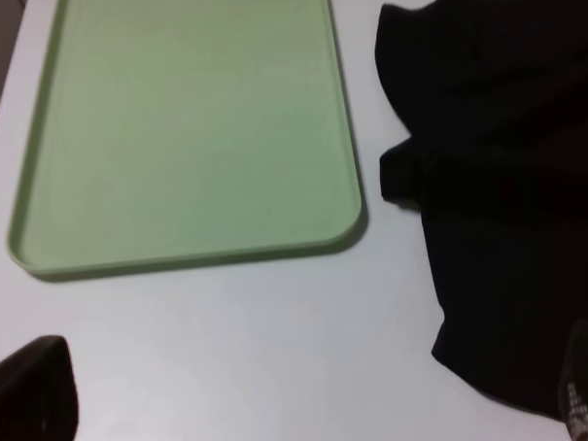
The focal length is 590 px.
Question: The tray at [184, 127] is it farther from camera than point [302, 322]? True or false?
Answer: true

